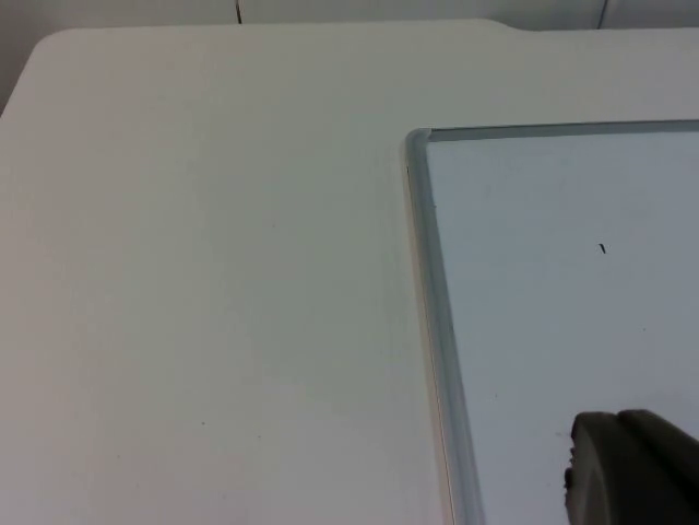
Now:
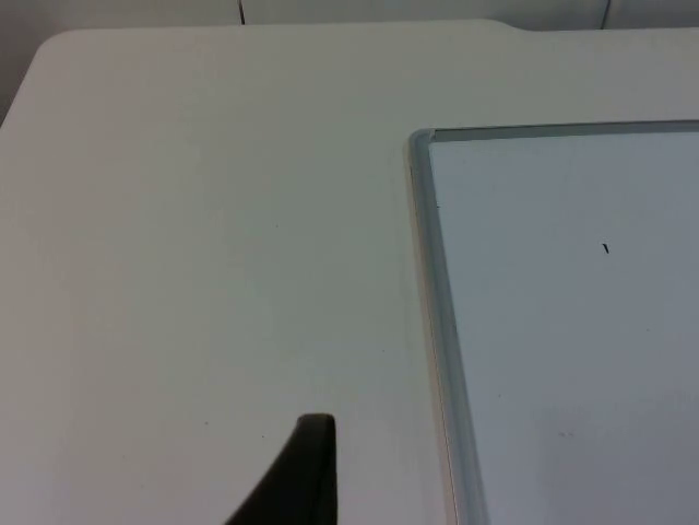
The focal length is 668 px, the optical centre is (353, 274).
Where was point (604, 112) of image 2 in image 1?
[601, 112]
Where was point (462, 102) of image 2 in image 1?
[459, 102]
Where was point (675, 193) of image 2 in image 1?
[672, 193]
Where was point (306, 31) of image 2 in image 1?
[303, 30]
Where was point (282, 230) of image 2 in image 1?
[278, 230]
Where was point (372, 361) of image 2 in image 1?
[368, 362]
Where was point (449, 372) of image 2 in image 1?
[445, 373]
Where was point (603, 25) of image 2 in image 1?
[600, 24]
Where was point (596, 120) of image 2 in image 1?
[594, 120]
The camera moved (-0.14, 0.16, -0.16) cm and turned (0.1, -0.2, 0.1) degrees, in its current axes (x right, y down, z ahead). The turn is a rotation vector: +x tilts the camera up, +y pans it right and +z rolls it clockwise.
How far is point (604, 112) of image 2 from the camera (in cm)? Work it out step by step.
In image 1: (601, 112)
Lens distortion: small
Corrected for the turn = (601, 112) rotated by (-0.1, 0.2, -0.1) degrees = (603, 113)
Disparity in x = 603 − 604 = -1 px, too small to triangulate
Depth ≈ 62.1 cm
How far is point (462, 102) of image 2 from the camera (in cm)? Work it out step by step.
In image 1: (459, 102)
Lens distortion: small
Corrected for the turn = (459, 102) rotated by (-0.1, 0.2, -0.1) degrees = (461, 103)
Disparity in x = 461 − 462 = -1 px, too small to triangulate
Depth ≈ 63.3 cm
